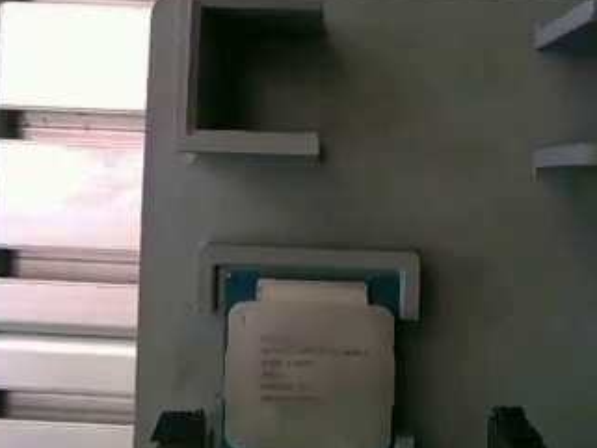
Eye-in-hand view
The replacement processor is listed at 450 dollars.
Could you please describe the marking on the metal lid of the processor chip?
It has several short lines of small, faint text printed on it.
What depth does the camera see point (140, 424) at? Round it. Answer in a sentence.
That's 0.21 m.
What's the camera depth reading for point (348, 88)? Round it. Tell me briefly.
Around 0.20 m.
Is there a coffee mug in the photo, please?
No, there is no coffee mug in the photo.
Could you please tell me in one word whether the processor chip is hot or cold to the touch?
Unknown
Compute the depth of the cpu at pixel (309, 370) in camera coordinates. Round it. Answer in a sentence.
I'd estimate 0.19 m.
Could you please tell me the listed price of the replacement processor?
The replacement processor is listed at 450 dollars.
